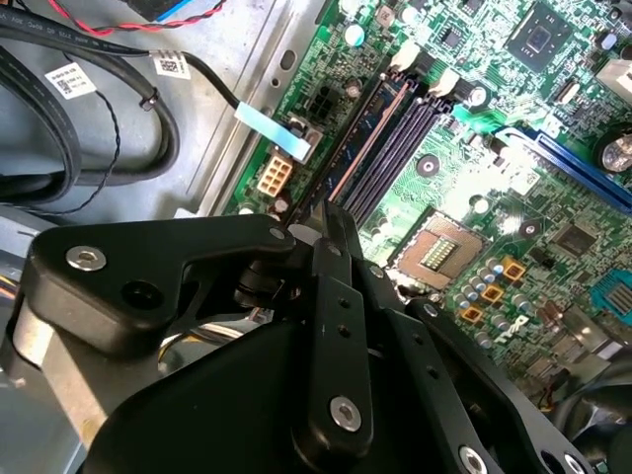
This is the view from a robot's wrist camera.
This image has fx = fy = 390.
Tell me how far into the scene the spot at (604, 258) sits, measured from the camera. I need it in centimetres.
23.4 centimetres

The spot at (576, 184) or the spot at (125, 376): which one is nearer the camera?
the spot at (125, 376)

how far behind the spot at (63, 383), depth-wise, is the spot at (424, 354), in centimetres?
2.3 centimetres

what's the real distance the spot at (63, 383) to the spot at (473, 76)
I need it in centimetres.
19.1 centimetres

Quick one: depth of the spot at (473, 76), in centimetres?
18.0 centimetres

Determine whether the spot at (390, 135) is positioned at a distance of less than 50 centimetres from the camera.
yes

